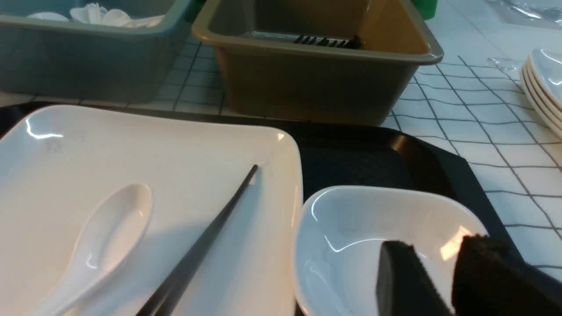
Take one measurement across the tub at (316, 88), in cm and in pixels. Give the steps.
Real size: about 20.0 cm
Edges: (218, 63), (436, 63)
Size in pixels = 436 - 218 = 218 px
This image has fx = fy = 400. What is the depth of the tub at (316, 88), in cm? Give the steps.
Distance from the camera = focal length * real size / size in pixels = 400 * 20.0 / 218 = 36.7 cm
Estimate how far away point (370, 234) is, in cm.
30.1
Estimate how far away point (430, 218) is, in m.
0.287
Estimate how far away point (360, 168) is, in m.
0.371
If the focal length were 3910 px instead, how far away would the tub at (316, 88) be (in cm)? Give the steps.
Distance from the camera = focal length * real size / size in pixels = 3910 * 20.0 / 218 = 358.7 cm
